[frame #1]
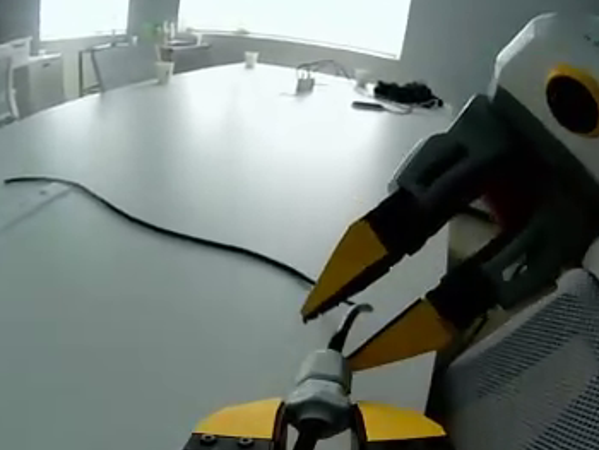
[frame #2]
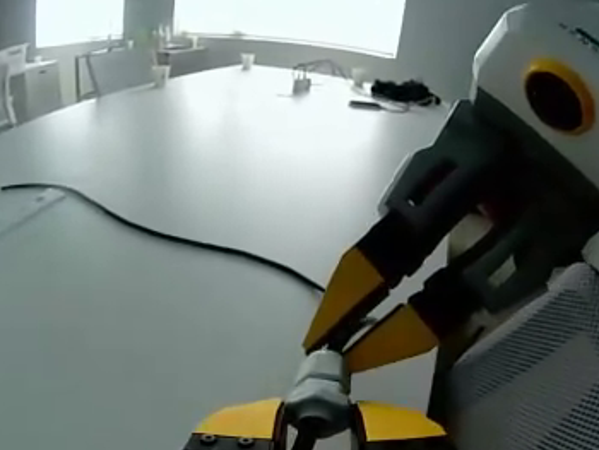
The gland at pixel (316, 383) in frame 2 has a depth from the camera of 0.11 metres.
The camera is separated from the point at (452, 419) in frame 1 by 0.27 metres.
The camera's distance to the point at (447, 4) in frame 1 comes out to 1.93 metres.
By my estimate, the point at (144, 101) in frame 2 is 1.08 metres from the camera.
